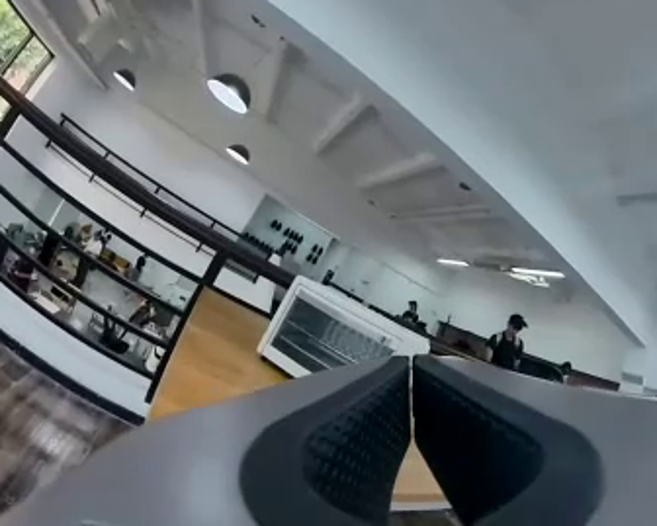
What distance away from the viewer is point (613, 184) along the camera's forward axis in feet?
7.836

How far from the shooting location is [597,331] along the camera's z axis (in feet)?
12.715

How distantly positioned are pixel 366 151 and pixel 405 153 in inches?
36.34

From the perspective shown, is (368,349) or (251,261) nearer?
(368,349)

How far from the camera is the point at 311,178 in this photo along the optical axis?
6712 millimetres

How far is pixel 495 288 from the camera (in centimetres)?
591.0

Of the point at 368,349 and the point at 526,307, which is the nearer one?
the point at 368,349

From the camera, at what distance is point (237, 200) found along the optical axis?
6517 mm

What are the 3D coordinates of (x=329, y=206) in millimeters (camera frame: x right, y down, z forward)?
(-1, -1312, 6892)

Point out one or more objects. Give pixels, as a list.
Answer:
- black railing (42, 208)

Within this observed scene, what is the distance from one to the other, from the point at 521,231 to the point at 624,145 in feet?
5.647

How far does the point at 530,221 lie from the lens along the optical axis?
1887mm

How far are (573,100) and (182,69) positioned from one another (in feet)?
22.978

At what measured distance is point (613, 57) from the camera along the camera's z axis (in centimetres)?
133.5

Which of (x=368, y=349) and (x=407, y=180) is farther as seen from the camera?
(x=407, y=180)

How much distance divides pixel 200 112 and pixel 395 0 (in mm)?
5608

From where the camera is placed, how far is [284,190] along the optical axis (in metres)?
6.603

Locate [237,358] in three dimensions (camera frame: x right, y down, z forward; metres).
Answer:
(-0.239, 0.248, 0.786)
